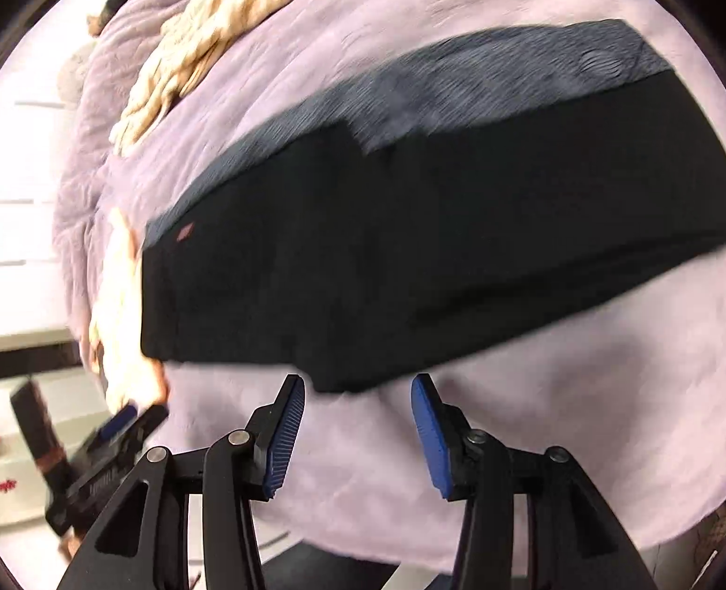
### Determine the additional camera distance of the spot at pixel (158, 103) over the spot at pixel (348, 61).
[a] 5.5 inches [b] 17.9 inches [c] 9.9 inches
a

### What's the length of the vector from the spot at pixel (310, 85) to the spot at pixel (421, 100)?
[a] 8.3 inches [b] 16.2 inches [c] 4.2 inches [d] 31.8 inches
c

### Is the spot at pixel (421, 100) farther from the camera than the spot at pixel (329, 68)?
[a] Yes [b] No
b

### Which is the far one, the spot at pixel (519, 163) or the spot at pixel (310, 85)?
[a] the spot at pixel (310, 85) [b] the spot at pixel (519, 163)
a

### the depth at the spot at pixel (527, 189)?
[a] 8.7 inches [b] 4.1 inches
b

### What's the as-the-crow-flies distance from the spot at pixel (519, 163) to the spot at pixel (329, 68)?
[a] 11.7 inches [b] 6.8 inches
b

